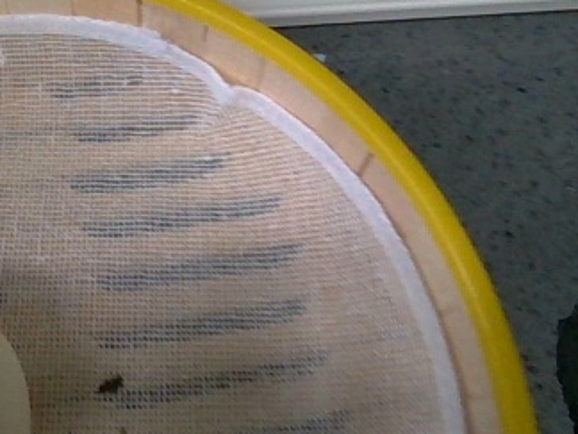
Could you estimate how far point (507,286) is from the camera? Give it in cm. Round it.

22 cm or so.

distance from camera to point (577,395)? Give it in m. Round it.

It's roughly 0.10 m from the lens.

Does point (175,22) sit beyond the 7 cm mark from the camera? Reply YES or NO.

YES

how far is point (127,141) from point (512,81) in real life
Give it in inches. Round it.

approx 5 in

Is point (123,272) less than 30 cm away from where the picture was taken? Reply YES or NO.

YES

